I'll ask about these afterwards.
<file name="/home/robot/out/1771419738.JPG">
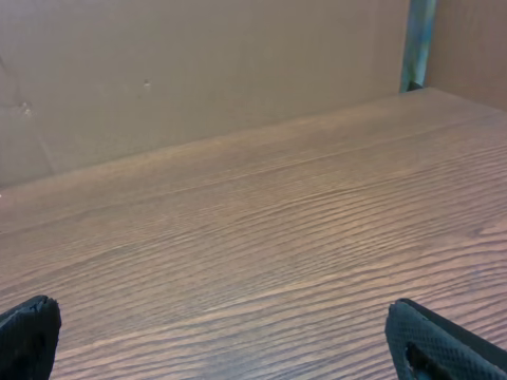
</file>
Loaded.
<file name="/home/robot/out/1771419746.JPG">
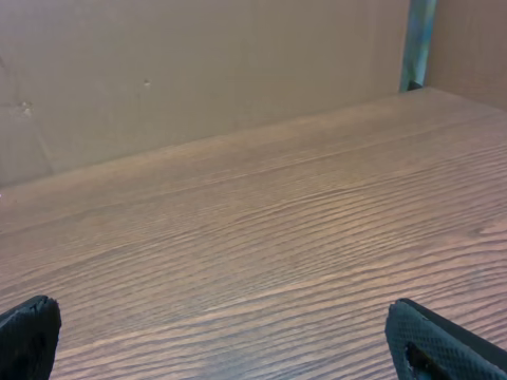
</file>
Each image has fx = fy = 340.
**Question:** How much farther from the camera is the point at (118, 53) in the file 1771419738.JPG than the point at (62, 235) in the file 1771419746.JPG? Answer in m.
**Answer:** 0.099 m

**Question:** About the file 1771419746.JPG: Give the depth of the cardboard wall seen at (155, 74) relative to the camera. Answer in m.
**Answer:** around 0.541 m

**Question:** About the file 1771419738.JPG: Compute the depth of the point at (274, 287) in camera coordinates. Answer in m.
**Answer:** around 0.311 m

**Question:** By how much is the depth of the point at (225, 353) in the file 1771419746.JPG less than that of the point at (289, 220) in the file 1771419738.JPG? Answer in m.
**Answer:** 0.131 m

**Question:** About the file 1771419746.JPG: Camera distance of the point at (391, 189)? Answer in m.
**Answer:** around 0.420 m

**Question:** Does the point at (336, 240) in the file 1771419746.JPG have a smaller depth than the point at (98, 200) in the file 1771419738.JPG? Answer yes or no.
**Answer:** yes

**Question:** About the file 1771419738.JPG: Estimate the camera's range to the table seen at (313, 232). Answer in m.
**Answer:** around 0.368 m

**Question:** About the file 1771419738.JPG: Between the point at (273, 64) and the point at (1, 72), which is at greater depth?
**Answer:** the point at (273, 64)

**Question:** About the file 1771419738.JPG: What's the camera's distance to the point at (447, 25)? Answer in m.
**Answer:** around 0.621 m

